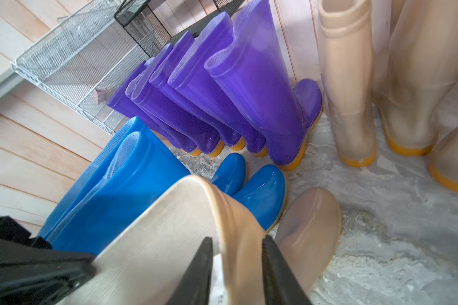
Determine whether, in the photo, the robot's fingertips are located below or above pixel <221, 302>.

Above.

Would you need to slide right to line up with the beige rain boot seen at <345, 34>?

Yes.

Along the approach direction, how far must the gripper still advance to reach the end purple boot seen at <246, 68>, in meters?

Roughly 0.165m.

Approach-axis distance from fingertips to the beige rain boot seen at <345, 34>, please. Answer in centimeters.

Roughly 10.2cm.

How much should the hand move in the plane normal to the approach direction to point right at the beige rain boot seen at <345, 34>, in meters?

Right by 0.085m, up by 0.101m.

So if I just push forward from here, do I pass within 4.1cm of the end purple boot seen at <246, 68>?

No.

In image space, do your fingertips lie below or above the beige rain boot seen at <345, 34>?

Below.

